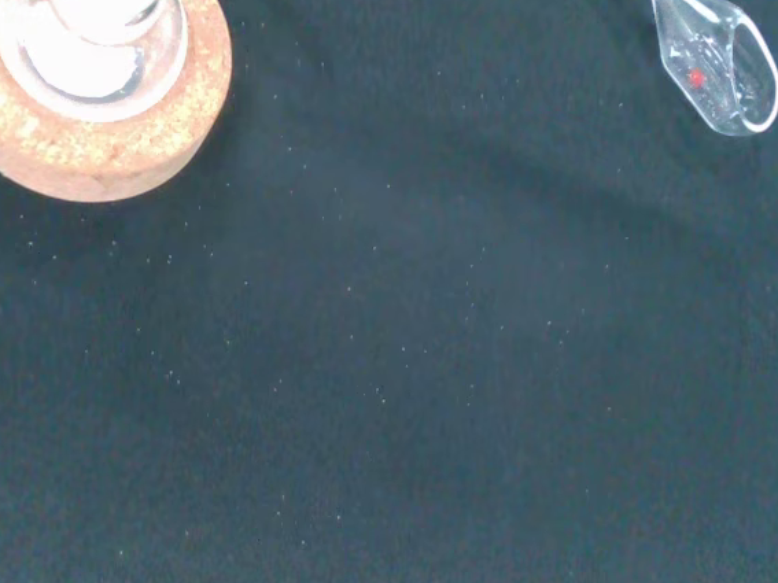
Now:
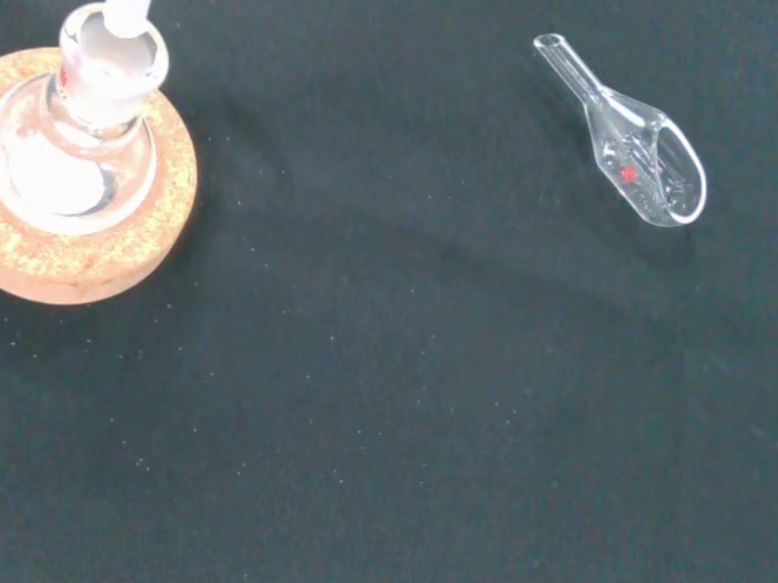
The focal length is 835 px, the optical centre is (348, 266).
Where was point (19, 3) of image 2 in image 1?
out of view
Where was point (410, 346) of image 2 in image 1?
[459, 259]
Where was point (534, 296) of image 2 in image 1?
[591, 209]
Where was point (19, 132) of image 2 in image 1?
[33, 4]
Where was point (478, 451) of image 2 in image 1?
[528, 373]
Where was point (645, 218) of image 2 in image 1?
[713, 127]
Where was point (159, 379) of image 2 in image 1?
[190, 287]
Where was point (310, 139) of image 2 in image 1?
[353, 27]
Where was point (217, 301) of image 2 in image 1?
[251, 204]
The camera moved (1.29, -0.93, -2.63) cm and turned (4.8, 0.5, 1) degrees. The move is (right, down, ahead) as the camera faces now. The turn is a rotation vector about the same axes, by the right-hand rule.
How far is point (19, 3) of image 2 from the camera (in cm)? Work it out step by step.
Same point in image 1: out of view, so can't triangulate
Depth ≈ 29.9 cm
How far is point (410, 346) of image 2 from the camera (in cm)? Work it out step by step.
Same point in image 1: (459, 259)
Lens distortion: small
Without the rotation = (459, 259) rotated by (-4.8, -0.5, -1) degrees = (452, 327)
Parallax in x = 452 − 410 = 42 px
Pixels from centre = 452 − 348 = 104 px
Depth = (focal length × move right − pixels from centre × move ahead) ÷ parallax = (835 × 1.29 − 104 × (-2.63)) ÷ 42 = (1077.15 − (-273.52)) ÷ 42 = 1350.67 ÷ 42 = 32.2 cm
